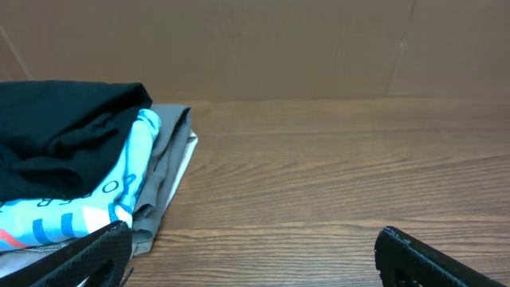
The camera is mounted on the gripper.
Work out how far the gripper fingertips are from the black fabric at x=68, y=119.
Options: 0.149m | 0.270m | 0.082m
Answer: 0.270m
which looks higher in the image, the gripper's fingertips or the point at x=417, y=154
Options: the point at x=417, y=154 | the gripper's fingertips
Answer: the point at x=417, y=154
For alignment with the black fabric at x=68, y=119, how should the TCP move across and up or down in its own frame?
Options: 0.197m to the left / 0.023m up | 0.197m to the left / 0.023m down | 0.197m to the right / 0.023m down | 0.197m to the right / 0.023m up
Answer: 0.197m to the left / 0.023m down
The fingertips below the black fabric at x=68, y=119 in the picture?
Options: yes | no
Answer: yes
